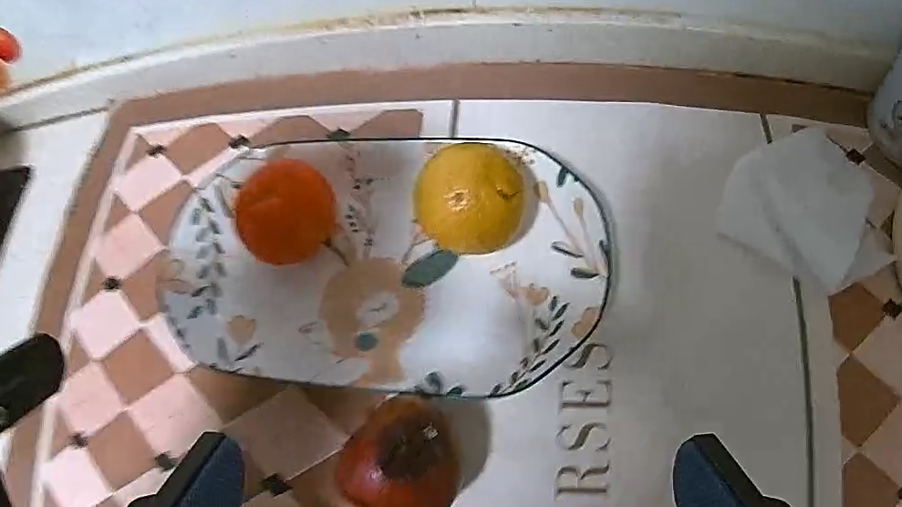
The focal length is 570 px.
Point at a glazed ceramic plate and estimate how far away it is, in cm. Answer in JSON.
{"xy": [387, 310], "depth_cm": 33.1}
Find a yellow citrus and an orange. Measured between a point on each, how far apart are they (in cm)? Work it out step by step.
Yellow citrus: pixel (468, 187), depth ≈ 28.8 cm
Orange: pixel (285, 203), depth ≈ 31.1 cm
Gap in the image plane ≈ 10.4 cm
Depth gap = 31.1 - 28.8 = 2.3 cm
Straight-line distance = sqrt(gap in the image plane^2 + depth gap^2) = sqrt(10.4^2 + 2.3^2) = 10.7 cm
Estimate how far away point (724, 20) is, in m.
0.344
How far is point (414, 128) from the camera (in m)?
0.390
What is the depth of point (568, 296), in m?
0.313
